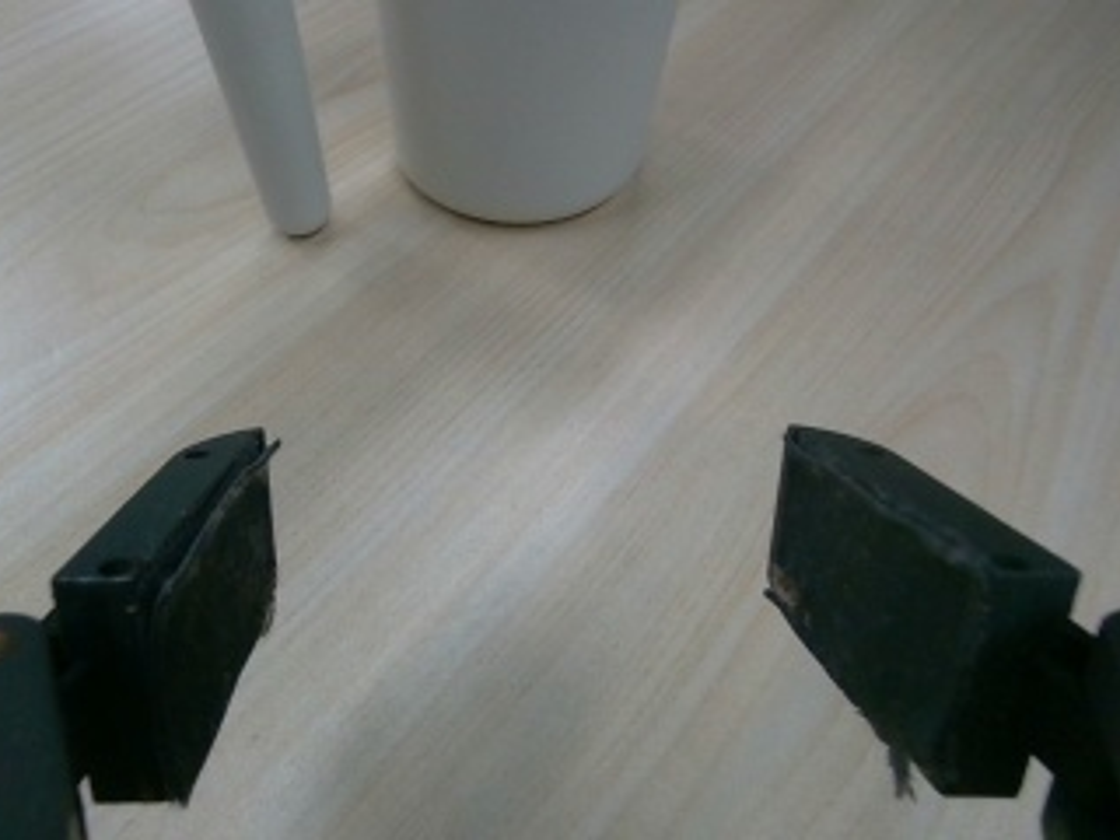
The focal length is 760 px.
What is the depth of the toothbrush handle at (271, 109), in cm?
16.9
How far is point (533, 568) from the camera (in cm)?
14.8
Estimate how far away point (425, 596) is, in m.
0.145
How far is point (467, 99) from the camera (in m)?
0.175
